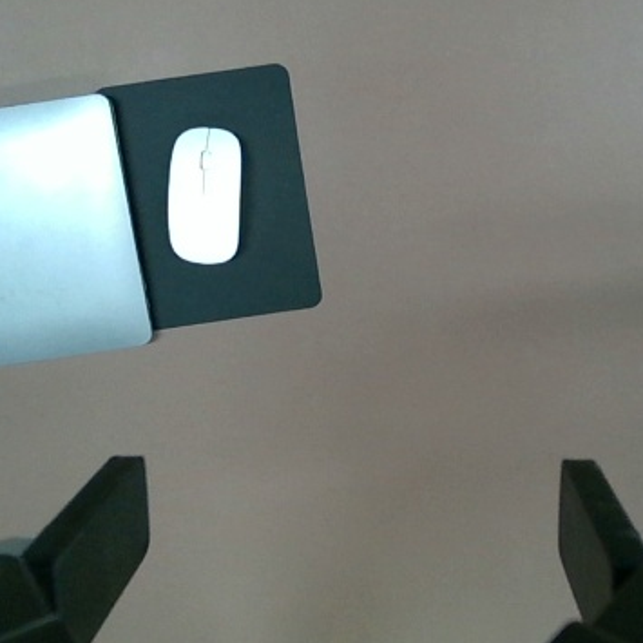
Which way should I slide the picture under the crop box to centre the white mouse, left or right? right
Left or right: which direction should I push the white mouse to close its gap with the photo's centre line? right
